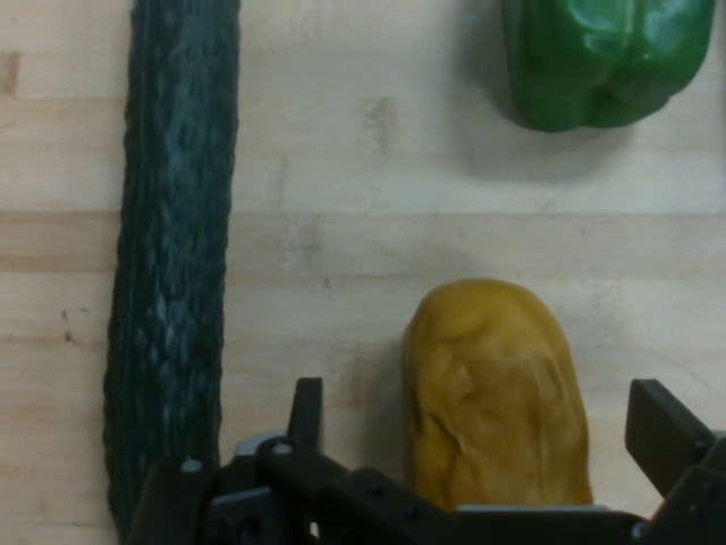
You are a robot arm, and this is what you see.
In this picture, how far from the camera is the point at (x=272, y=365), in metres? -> Estimated at 0.240 m.
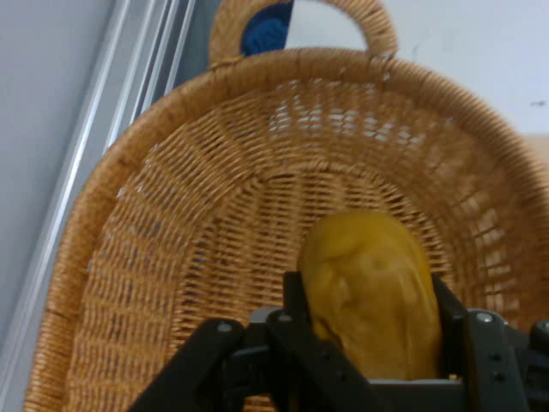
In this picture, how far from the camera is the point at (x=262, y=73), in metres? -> Estimated at 0.317 m.
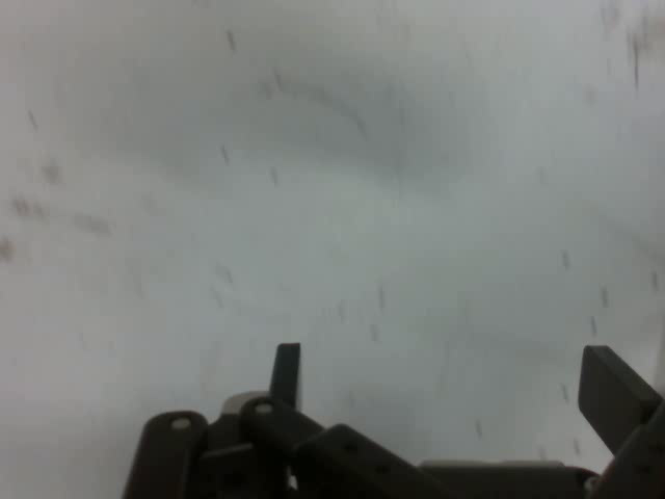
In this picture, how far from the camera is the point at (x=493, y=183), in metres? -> Estimated at 0.287 m.
